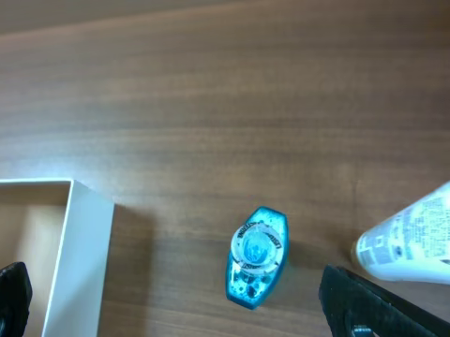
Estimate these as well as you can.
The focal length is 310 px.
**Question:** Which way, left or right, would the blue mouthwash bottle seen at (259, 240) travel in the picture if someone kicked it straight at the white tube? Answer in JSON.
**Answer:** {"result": "right"}

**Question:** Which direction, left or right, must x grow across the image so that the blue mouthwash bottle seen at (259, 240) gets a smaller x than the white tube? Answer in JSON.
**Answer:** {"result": "right"}

